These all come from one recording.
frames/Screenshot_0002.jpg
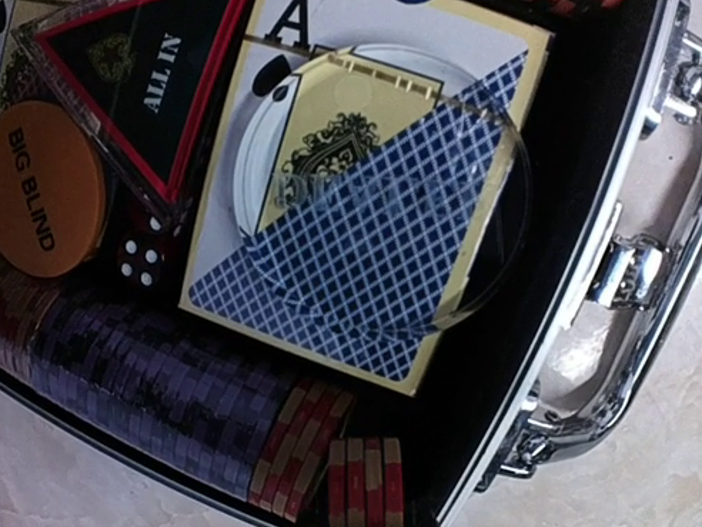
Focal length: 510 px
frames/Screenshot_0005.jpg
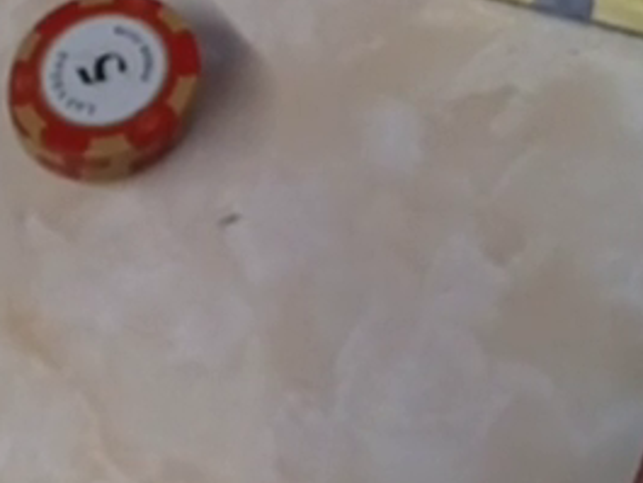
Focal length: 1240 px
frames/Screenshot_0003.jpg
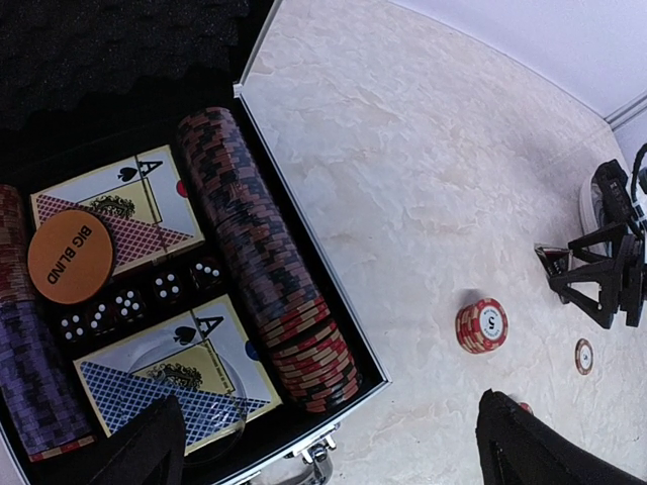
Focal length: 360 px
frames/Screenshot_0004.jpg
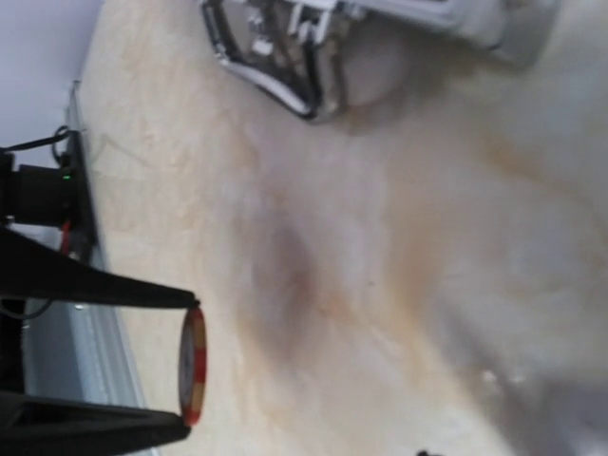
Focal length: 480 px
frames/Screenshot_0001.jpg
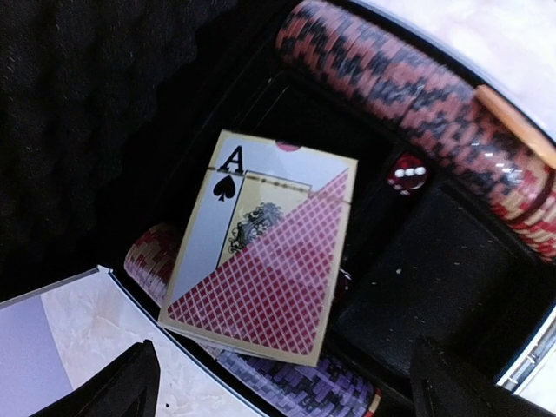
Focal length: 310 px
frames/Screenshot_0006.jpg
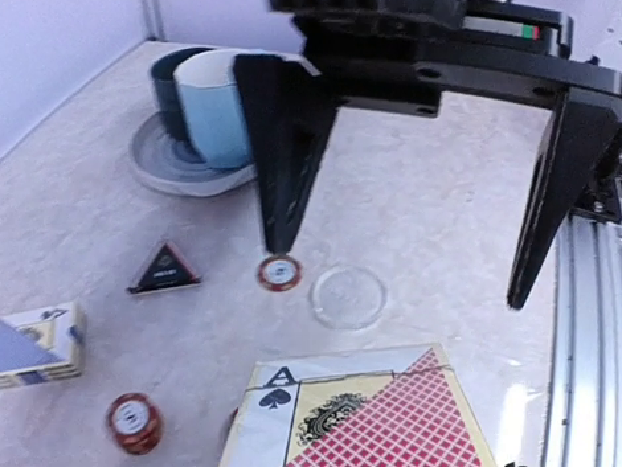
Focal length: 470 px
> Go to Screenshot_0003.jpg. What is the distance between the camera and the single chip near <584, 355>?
0.305 m
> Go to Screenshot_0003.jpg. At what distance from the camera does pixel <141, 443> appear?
0.070 m
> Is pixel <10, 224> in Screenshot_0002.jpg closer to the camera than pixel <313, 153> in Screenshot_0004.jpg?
yes
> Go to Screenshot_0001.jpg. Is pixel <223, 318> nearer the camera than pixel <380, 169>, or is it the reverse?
pixel <223, 318>
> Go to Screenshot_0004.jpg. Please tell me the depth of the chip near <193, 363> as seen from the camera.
0.142 m
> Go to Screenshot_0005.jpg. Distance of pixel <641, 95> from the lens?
0.252 m
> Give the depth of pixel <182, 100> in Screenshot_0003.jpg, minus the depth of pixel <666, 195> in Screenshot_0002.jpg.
0.072 m
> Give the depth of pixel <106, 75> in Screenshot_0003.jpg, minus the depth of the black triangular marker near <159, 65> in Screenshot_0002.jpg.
0.046 m
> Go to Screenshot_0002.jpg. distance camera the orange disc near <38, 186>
0.116 m
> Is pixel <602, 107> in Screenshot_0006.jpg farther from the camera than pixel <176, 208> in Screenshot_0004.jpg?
no
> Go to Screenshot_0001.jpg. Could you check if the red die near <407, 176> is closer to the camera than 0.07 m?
no
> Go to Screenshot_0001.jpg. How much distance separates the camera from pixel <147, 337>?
0.191 m
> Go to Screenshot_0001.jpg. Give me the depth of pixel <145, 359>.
0.088 m
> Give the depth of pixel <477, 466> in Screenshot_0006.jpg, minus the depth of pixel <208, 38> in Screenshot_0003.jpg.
-0.092 m
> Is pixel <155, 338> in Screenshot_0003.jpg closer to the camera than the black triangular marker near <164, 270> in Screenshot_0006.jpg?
yes
